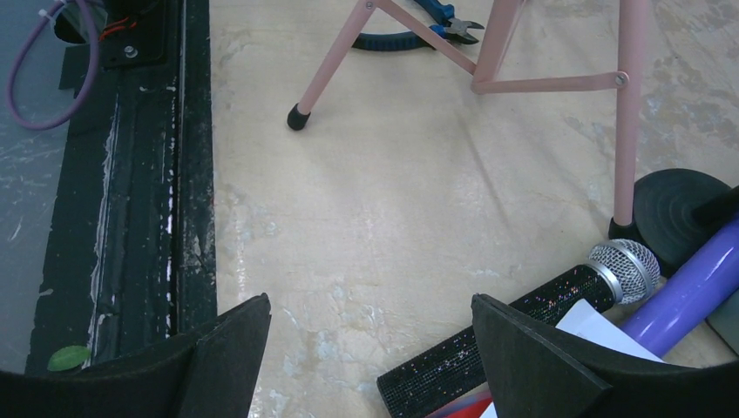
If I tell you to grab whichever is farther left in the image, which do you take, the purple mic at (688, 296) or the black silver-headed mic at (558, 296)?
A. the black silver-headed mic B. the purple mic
A
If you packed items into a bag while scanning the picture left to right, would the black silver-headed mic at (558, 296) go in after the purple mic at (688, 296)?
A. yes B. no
B
